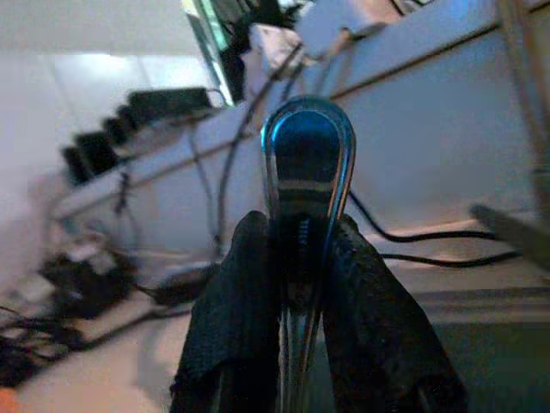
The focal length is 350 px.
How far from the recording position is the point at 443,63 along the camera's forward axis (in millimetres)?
298

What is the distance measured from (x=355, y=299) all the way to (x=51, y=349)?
61.4 centimetres

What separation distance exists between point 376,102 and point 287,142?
11.23 inches

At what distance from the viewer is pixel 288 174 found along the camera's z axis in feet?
0.270

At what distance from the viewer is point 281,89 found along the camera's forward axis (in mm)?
376

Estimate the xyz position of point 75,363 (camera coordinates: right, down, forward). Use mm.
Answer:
(-277, 222, 477)

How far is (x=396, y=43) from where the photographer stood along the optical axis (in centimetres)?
30.4

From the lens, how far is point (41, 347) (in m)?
0.540

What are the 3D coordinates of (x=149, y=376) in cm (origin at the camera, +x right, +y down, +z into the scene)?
(-13.5, 18.7, 37.1)

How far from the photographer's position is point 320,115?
84 mm

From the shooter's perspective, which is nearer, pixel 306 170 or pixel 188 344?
pixel 188 344

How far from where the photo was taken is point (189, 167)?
0.510 metres

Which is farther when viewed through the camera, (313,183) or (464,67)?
(464,67)

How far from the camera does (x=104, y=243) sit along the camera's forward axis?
2.284 feet

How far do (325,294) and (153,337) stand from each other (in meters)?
0.444

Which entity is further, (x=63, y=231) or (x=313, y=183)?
(x=63, y=231)

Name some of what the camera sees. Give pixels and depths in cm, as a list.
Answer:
- metal utensil [305,164]: 8.2 cm

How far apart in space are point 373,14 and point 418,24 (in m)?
0.039
